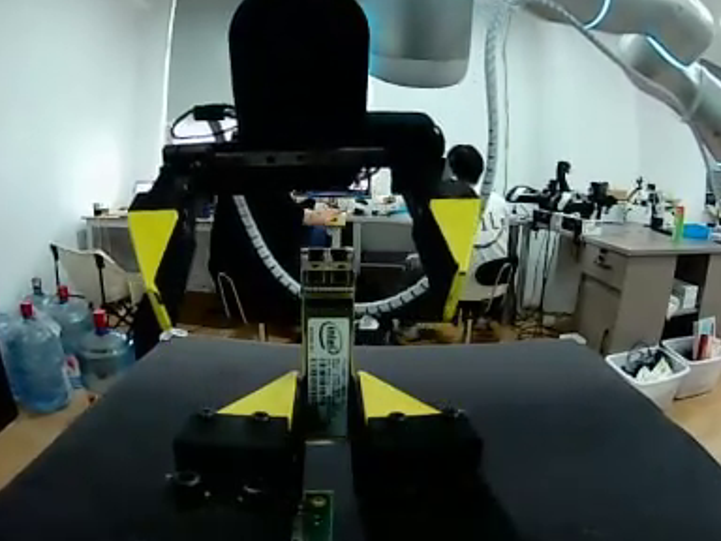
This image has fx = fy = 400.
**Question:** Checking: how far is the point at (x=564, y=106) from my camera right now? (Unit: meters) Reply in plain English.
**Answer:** The photo places the point at (x=564, y=106) at a depth of 2.68 m.

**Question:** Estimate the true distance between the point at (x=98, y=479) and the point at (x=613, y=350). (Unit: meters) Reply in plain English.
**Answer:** Going straight from the point at (x=98, y=479) to the point at (x=613, y=350) covers 2.04 m.

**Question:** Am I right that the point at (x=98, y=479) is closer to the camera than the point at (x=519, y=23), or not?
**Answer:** yes

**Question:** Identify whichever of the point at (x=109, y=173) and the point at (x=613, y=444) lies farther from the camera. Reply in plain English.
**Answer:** Depth comparison of the point at (x=109, y=173) and the point at (x=613, y=444): the farther is the point at (x=109, y=173).

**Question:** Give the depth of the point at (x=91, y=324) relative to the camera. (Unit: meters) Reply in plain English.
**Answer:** The camera sees the point at (x=91, y=324) at a depth of 1.51 m.

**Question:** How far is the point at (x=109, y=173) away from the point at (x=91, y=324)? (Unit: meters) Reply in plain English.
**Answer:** distance from the point at (x=109, y=173) to the point at (x=91, y=324) is roughly 1.47 m

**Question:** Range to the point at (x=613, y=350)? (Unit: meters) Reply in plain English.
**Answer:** From where the picture was taken, the point at (x=613, y=350) is about 1.65 m away.

